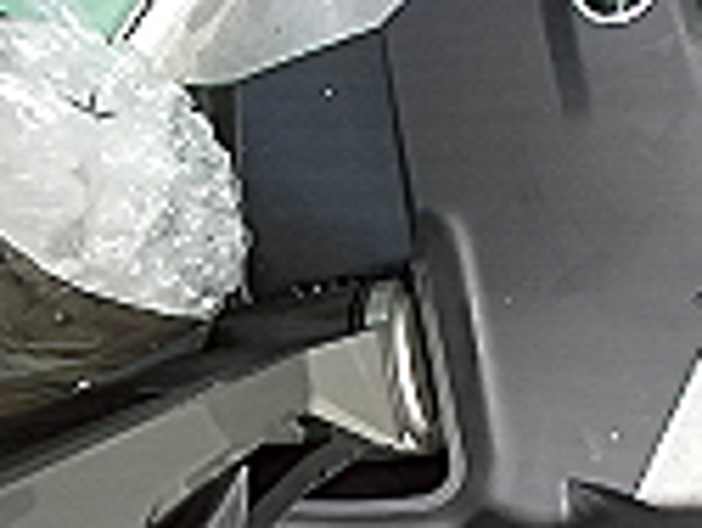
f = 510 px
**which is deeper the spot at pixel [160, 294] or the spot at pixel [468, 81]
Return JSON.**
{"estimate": "spot at pixel [468, 81]"}

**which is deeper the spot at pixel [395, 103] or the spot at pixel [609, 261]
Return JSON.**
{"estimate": "spot at pixel [395, 103]"}

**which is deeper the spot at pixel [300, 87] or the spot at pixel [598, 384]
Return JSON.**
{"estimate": "spot at pixel [300, 87]"}

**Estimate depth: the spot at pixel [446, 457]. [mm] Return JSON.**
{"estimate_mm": 355}

